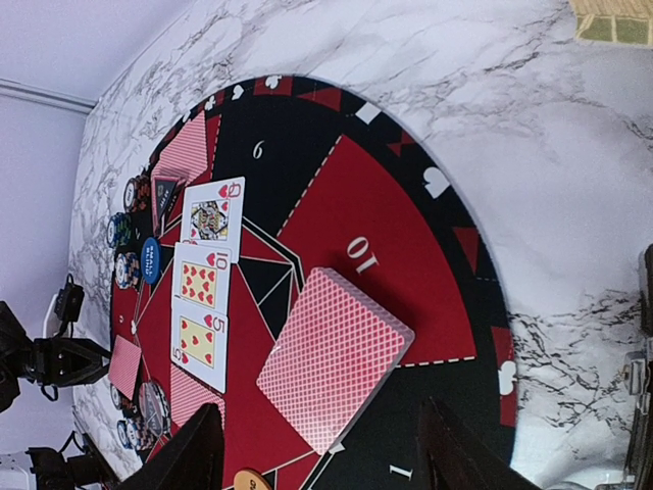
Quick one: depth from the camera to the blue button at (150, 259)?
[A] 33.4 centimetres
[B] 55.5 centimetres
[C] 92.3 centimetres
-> [A]
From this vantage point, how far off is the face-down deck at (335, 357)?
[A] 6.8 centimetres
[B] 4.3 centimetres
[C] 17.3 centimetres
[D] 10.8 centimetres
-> [C]
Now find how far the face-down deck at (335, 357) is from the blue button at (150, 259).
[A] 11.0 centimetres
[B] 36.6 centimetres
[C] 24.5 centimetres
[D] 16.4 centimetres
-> [C]
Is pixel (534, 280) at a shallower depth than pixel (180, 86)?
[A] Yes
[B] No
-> [A]
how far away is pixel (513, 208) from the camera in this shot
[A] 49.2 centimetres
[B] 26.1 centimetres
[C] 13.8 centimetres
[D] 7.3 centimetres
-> [C]
